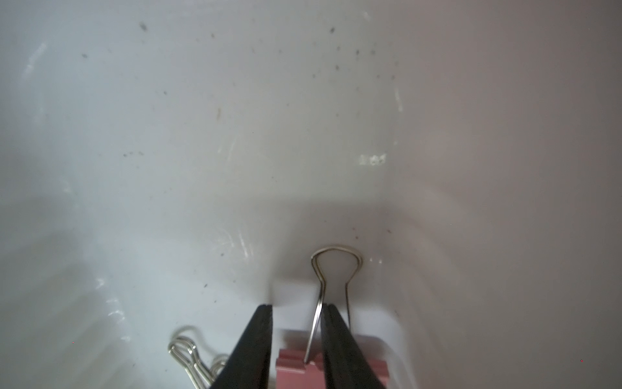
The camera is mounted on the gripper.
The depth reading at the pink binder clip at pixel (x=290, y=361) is 10.0 cm.
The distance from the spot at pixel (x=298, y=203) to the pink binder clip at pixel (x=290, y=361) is 7.1 cm.
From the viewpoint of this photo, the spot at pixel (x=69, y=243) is 8.8 cm away.
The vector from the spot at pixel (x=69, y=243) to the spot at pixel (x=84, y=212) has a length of 1.3 cm.
